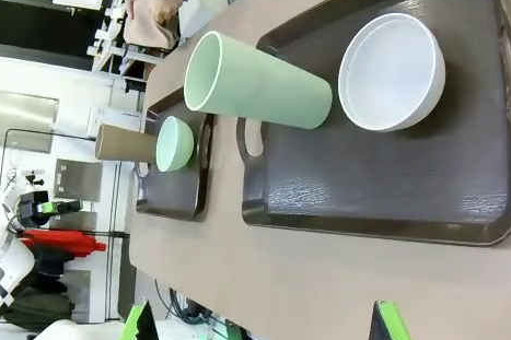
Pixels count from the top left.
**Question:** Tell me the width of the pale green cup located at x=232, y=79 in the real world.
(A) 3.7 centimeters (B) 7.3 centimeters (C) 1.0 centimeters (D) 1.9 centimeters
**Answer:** (B)

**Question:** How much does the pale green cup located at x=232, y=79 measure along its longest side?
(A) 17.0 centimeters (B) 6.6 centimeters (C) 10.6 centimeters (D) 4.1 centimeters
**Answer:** (A)

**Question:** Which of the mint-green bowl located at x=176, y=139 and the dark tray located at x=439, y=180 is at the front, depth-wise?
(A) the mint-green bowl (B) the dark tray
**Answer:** (B)

